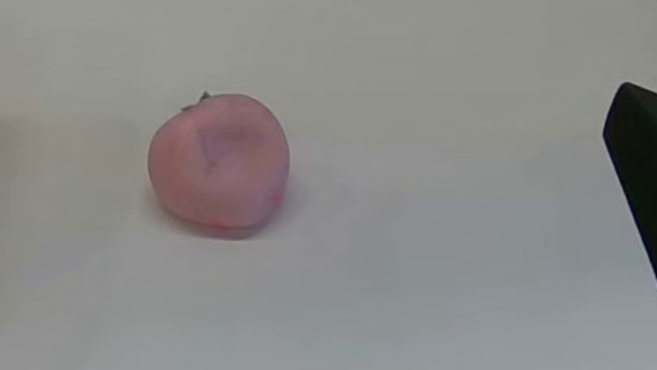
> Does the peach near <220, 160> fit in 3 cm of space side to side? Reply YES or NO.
NO
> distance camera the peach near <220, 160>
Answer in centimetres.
~35.3 cm
